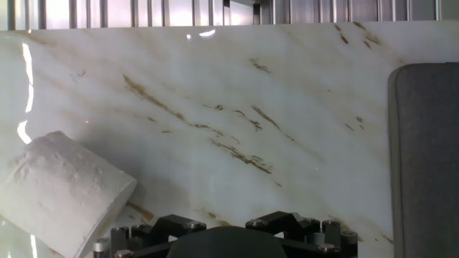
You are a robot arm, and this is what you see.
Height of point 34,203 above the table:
10.2 cm
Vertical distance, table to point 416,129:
2.4 cm
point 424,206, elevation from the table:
2.4 cm
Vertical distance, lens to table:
42.5 cm
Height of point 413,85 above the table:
2.5 cm
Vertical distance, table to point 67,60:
0.0 cm
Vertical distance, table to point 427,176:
2.4 cm
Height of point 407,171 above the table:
2.3 cm
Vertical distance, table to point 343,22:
0.0 cm
